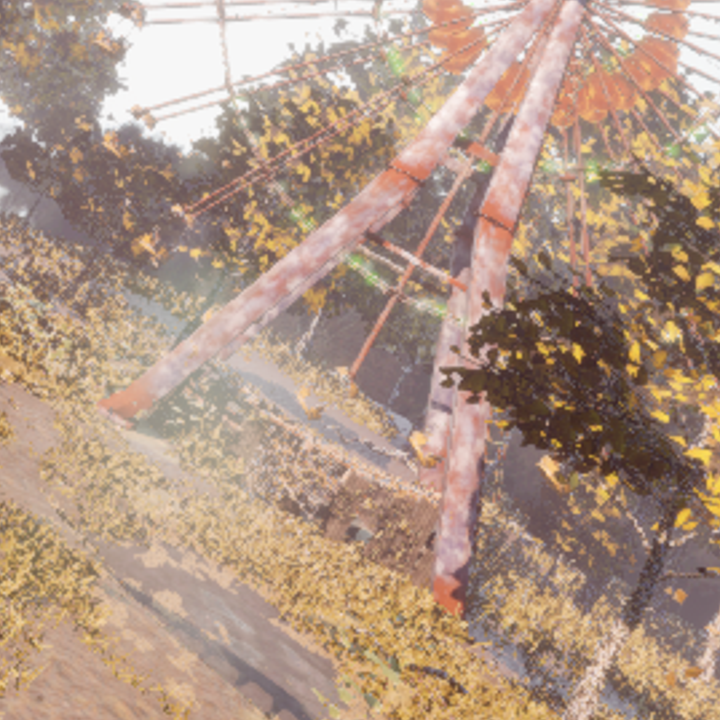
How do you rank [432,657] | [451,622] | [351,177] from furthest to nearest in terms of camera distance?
[351,177], [451,622], [432,657]

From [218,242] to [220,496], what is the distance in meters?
18.8

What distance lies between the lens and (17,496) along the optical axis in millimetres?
20014

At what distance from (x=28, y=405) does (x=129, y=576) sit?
374 inches

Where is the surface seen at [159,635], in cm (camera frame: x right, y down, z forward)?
(-419, 543, 1824)

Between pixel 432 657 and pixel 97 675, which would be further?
pixel 432 657

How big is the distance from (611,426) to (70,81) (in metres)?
54.5

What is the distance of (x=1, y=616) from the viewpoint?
45.7 feet

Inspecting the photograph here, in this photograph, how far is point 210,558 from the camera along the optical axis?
27175 mm

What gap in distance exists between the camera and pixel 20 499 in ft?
65.5

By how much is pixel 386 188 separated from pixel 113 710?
2695cm

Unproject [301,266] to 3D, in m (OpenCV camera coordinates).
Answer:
(-2.62, -4.12, 36.78)

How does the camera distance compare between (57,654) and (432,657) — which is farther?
(432,657)

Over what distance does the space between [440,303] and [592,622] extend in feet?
97.9

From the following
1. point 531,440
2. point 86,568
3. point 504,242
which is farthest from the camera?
point 504,242

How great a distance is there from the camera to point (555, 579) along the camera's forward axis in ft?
228

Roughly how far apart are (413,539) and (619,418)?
688 inches

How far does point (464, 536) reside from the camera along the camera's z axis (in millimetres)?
36786

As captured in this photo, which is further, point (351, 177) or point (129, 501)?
point (351, 177)

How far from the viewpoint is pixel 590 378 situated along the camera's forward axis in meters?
26.0

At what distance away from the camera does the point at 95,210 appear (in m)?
56.0

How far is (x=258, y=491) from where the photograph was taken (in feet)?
121

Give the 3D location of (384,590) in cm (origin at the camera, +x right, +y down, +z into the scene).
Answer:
(54, 831, 3540)
